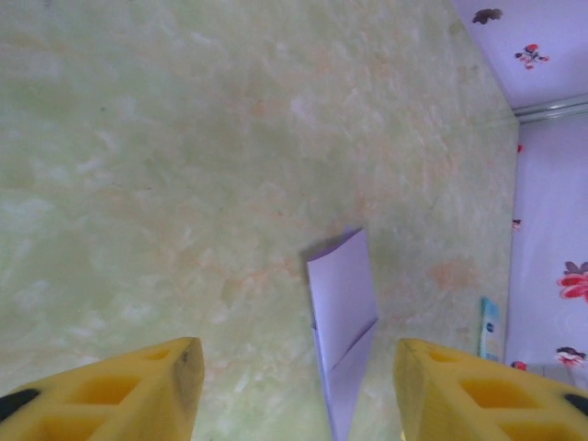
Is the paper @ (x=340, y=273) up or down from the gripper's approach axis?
Down.
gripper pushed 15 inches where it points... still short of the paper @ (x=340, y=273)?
No.
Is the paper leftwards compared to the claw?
No.
